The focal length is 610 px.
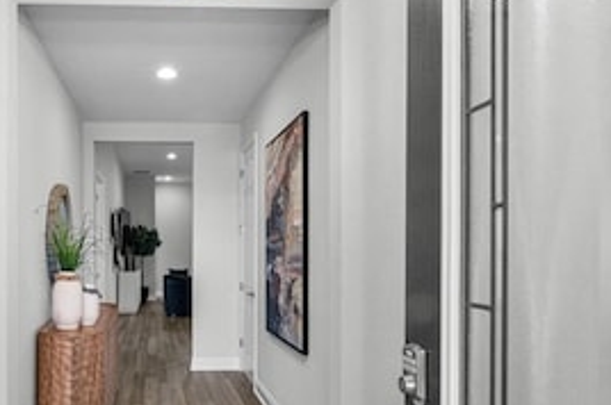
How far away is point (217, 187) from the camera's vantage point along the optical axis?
20.8 ft

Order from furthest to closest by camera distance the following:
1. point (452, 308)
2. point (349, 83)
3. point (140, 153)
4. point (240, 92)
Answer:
point (140, 153) > point (240, 92) > point (349, 83) > point (452, 308)

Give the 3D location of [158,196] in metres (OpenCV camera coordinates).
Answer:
(-3.07, -0.12, 12.13)

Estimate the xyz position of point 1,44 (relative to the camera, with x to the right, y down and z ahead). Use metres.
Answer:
(-1.37, -0.72, 2.56)

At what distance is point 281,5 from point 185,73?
1659 mm

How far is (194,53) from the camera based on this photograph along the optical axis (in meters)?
4.06

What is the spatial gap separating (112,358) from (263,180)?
189 cm

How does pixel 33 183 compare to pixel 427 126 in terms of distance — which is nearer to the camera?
pixel 427 126

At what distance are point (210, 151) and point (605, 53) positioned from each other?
18.9 feet

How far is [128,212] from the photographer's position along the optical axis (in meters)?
10.4

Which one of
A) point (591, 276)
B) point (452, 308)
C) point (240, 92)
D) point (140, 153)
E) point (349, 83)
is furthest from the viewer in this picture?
point (140, 153)

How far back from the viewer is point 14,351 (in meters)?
2.63

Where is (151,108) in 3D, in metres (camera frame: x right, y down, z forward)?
(-1.45, -0.87, 5.50)

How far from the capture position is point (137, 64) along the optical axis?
166 inches

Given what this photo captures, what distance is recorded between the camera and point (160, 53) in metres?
4.01

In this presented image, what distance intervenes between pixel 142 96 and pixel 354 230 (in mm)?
2863

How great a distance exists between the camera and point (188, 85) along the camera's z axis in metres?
4.81

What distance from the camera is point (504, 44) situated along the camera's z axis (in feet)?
2.78

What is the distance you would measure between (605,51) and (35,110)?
337 centimetres

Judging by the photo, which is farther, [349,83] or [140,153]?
[140,153]

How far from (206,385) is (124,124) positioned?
273 cm

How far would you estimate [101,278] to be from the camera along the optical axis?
20.5ft

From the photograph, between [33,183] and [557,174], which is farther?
[33,183]
